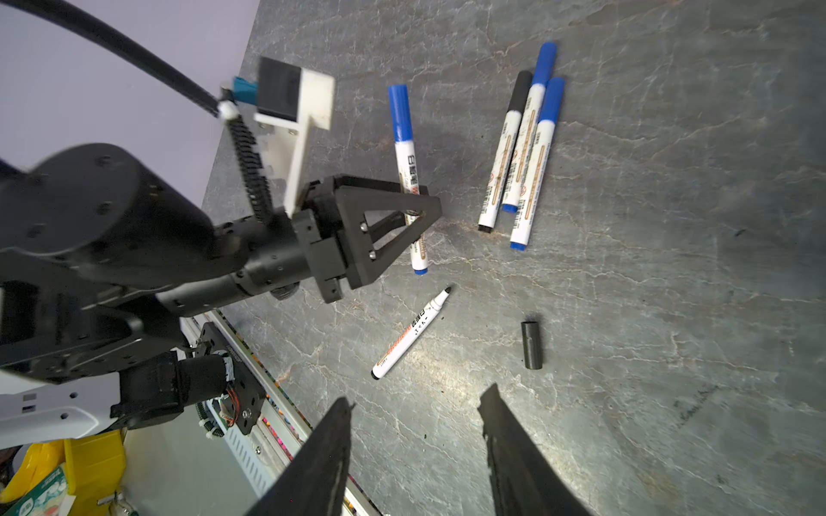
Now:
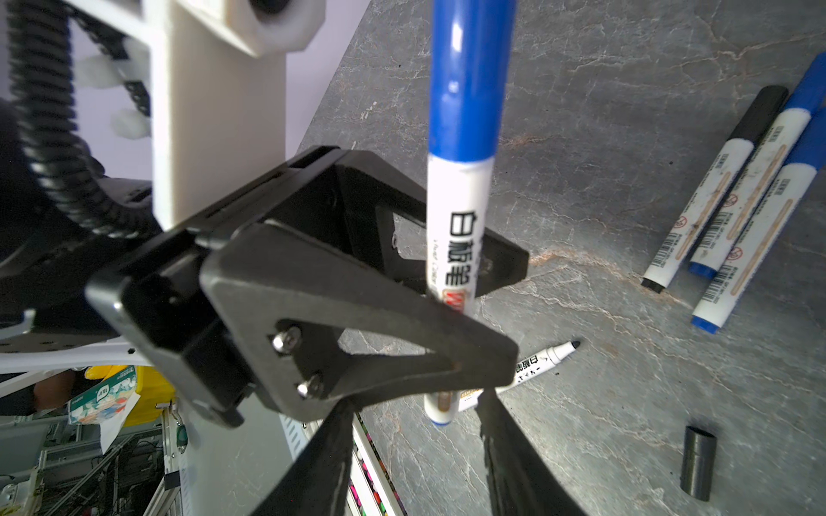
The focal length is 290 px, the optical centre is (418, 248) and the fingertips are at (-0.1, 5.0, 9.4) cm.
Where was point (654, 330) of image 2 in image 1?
[494, 261]
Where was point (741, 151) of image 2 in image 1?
[513, 119]
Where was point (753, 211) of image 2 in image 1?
[527, 158]
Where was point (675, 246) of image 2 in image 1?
[490, 195]
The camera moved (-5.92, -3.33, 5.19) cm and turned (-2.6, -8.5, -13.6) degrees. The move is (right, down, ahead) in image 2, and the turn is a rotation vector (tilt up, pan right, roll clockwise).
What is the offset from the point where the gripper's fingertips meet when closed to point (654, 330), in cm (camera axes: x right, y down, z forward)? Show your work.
Same point in image 1: (494, 261)
Lens distortion: small
With the camera's turn undone = (494, 261) rotated by (2.6, 8.5, 13.6) degrees = (538, 272)
Shift in x = 538 - 654 = -116 px
Pixels from centre = 538 - 418 = 120 px
Depth = (focal length · move right - pixels from centre · move ahead) / shift = (290 · (-5.92) - 120 · 5.19) / (-116) = (-1716.8 - 622.8) / (-116) = -2339.6 / (-116) = 20.2 cm
Right of the camera ≈ 16.5 cm
Down from the camera ≈ 5.4 cm
From the fingertips = (right, down, depth) - fingertips = (16.5, 5.4, 20.2) - (-0.1, 5.0, 9.4) = (16.6, 0.4, 10.8) cm
Between the fingers? no
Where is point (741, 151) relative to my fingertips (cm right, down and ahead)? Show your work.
Same point in image 1: (513, 119)
Lens distortion: small
With the camera's turn undone = (513, 119) rotated by (2.6, 8.5, 13.6) degrees = (599, 127)
Shift in x = 599 - 741 = -142 px
Pixels from centre = 599 - 418 = 181 px
Depth = (focal length · move right - pixels from centre · move ahead) / shift = (290 · (-5.92) - 181 · 5.19) / (-142) = (-1716.8 - 939.39) / (-142) = -2656.19 / (-142) = 18.7 cm
Right of the camera ≈ 20.9 cm
Down from the camera ≈ -5.9 cm
From the fingertips = (right, down, depth) - fingertips = (20.9, -5.9, 18.7) - (-0.1, 5.0, 9.4) = (21.0, -10.9, 9.3) cm
Between the fingers? no
